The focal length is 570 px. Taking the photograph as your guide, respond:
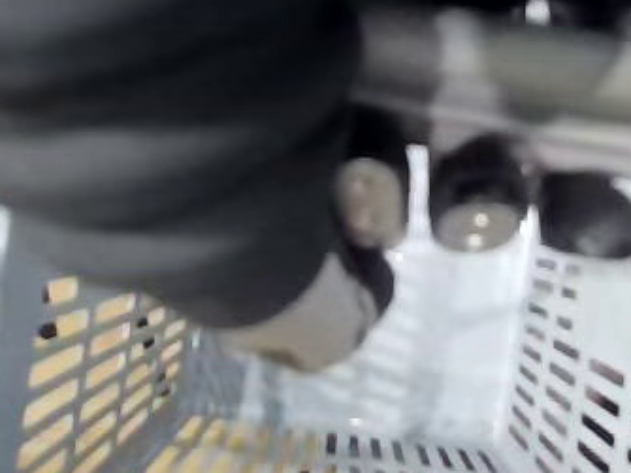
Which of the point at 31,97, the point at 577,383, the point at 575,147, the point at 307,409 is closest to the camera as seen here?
the point at 31,97

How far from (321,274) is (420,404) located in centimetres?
30.8

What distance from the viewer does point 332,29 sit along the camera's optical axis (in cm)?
5.8

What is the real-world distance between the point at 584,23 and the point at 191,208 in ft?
0.206

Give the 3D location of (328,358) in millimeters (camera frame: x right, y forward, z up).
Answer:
(2, 96, -21)

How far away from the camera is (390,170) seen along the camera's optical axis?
0.080m

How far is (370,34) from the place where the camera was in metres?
0.063

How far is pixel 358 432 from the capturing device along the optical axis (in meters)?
0.354

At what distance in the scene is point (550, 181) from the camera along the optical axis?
0.291 feet

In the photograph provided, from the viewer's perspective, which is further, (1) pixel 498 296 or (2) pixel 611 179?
(1) pixel 498 296

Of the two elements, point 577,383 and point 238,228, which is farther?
point 577,383

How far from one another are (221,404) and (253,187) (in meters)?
0.330

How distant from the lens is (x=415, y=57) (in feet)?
0.208

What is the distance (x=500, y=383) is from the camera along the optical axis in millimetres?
358

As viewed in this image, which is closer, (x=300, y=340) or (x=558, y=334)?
(x=300, y=340)

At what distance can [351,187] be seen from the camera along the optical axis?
0.080 meters

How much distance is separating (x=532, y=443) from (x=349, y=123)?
293 mm

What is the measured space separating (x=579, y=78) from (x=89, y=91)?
50 mm

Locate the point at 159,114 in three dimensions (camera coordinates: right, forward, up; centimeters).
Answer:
(-1.3, 5.1, 1.1)

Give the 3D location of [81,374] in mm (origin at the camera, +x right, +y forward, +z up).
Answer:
(-94, 241, -56)

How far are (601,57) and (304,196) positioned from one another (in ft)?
0.120

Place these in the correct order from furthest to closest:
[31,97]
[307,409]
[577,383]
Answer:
[307,409]
[577,383]
[31,97]

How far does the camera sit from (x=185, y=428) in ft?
1.118
